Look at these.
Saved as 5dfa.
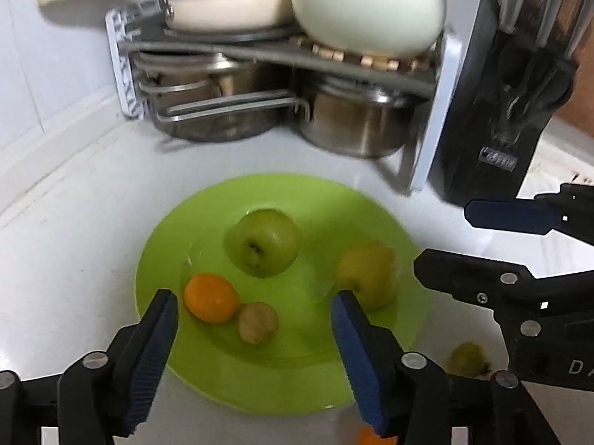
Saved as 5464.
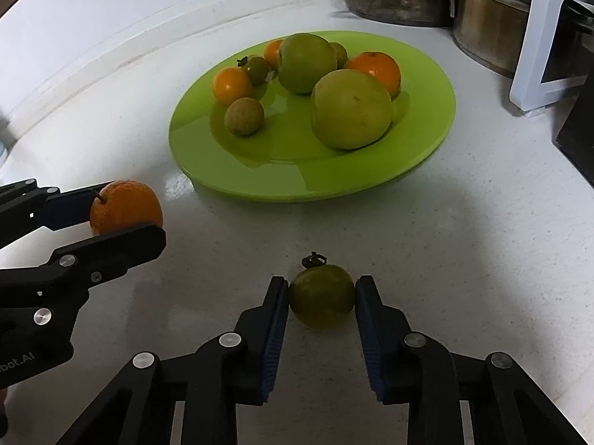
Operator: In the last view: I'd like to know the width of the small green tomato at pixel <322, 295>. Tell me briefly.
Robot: Around 1.1 in, I'd say.
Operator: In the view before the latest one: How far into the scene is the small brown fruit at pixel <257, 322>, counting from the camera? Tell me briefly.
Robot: Its depth is about 8.1 in.
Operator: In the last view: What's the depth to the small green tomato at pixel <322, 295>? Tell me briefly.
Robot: Its depth is about 4.5 in.
